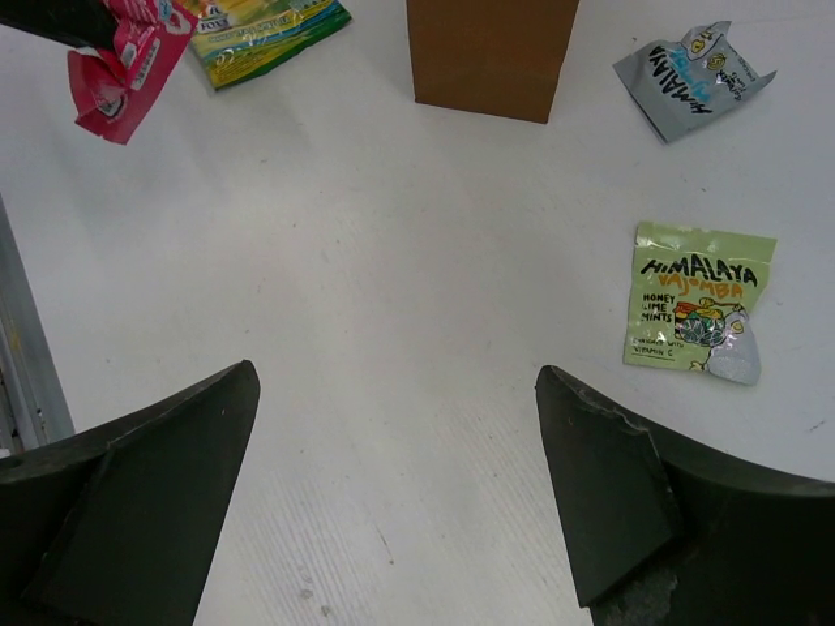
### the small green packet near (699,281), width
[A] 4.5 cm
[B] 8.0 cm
B

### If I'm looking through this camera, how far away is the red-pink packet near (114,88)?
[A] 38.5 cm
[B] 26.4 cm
B

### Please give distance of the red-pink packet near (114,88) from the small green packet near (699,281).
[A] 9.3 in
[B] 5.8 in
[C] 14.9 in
C

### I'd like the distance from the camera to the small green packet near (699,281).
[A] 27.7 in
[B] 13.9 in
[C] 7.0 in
B

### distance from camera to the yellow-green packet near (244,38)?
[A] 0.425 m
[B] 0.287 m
A

